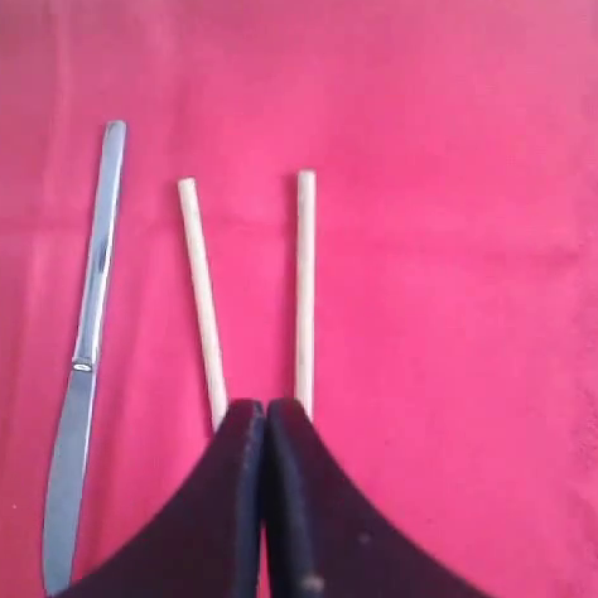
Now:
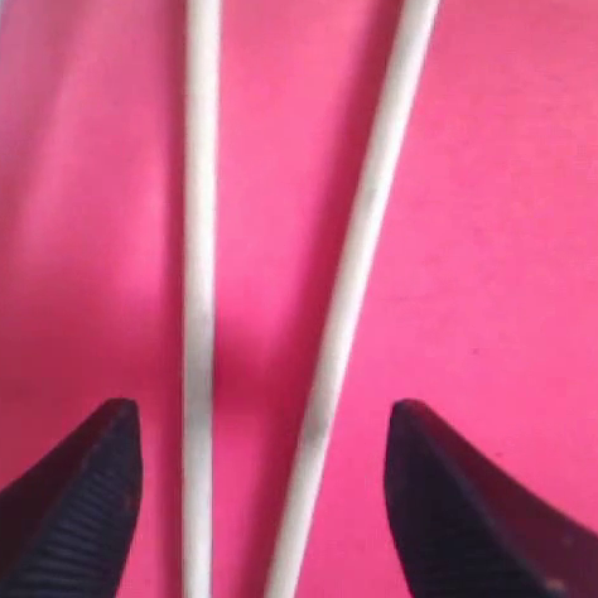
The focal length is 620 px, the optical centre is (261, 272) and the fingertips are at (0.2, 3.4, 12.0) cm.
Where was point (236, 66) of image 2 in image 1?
[222, 300]
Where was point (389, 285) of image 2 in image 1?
[325, 412]
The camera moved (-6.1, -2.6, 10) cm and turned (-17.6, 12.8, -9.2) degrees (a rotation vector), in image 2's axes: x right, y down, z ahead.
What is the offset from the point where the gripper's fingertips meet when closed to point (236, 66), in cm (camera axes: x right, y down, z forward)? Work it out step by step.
Same point in image 1: (222, 300)
Lens distortion: small
Without the rotation = (222, 300) rotated by (17.6, -12.8, 9.2) degrees = (86, 84)
Parallax in x = 86 - 236 = -150 px
Pixels from centre = 86 - 261 = -175 px
Depth = (focal length * move right - pixels from centre * move ahead) / parallax = (620 * (-6.1) - (-175) * 10) / (-150) = (-3782 - (-1750)) / (-150) = -2032 / (-150) = 13.5 cm
Right of the camera = (x - centre x) * depth / focal length = (236 - 261) * 13.5 / 620 = -0.5 cm
Down from the camera = (y - centre y) * depth / focal length = (66 - 272) * 13.5 / 620 = -4.5 cm
Offset = (right, down, depth) - fingertips = (-0.5, -4.5, 13.5) - (0.2, 3.4, 12.0) = (-0.7, -7.9, 1.5) cm
Between the fingers? no
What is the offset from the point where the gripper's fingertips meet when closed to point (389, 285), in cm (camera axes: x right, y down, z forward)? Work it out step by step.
Same point in image 1: (325, 412)
Lens distortion: small
Without the rotation = (325, 412) rotated by (17.6, -12.8, 9.2) degrees = (178, 216)
Parallax in x = 178 - 389 = -211 px
Pixels from centre = 178 - 261 = -83 px
Depth = (focal length * move right - pixels from centre * move ahead) / parallax = (620 * (-6.1) - (-83) * 10) / (-211) = (-3782 - (-830)) / (-211) = -2952 / (-211) = 14.0 cm
Right of the camera = (x - centre x) * depth / focal length = (389 - 261) * 14.0 / 620 = 2.9 cm
Down from the camera = (y - centre y) * depth / focal length = (285 - 272) * 14.0 / 620 = 0.3 cm
Offset = (right, down, depth) - fingertips = (2.9, 0.3, 14.0) - (0.2, 3.4, 12.0) = (2.7, -3.1, 2.0) cm
Between the fingers? no
